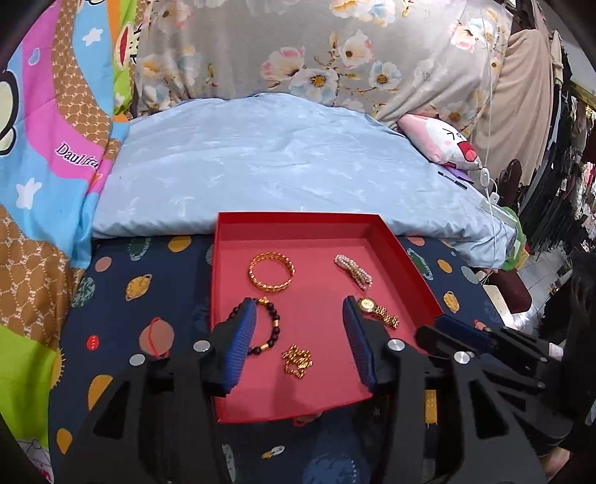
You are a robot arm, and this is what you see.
Tell me how far into the scene the point at [265, 318] sits, measured from the camera. Use cm.
=> roughly 23.4 centimeters
How far is the point at [187, 112] from where the picture was taken, in cm?
=> roughly 66.1 centimeters
What depth does the camera see the point at [379, 166] at, in cm?
=> roughly 57.0 centimeters
What's the straight distance from the point at [307, 336] over to the point at [187, 112], in cm?
=> roughly 82.2 centimeters
Find the distance between the point at [276, 233] and the camera. Use cm.
=> roughly 31.8 centimeters
Need to know how much deeper the point at [255, 217] is than the point at [307, 336]. Use cm.
=> roughly 6.9 centimeters
